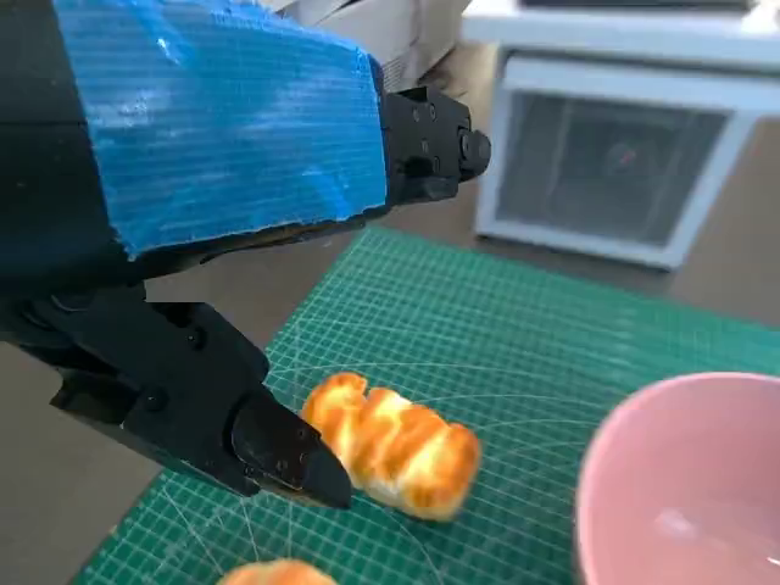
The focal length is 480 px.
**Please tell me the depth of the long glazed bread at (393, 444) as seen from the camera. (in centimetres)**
About 27.3 centimetres from the camera.

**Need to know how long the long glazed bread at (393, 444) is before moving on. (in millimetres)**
Around 110 millimetres long.

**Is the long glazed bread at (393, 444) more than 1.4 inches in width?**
yes

